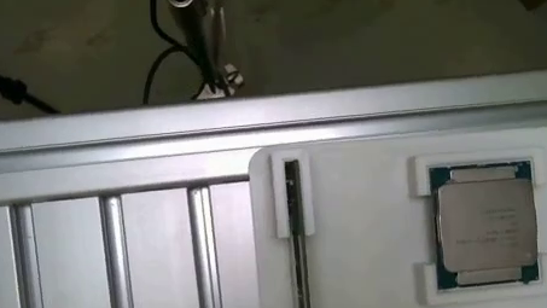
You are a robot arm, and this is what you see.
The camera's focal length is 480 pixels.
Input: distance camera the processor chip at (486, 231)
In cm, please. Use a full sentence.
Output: The processor chip at (486, 231) has a depth from the camera of 20.1 centimetres.
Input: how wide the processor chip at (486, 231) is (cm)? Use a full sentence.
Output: The processor chip at (486, 231) measures 4.4 centimetres across.
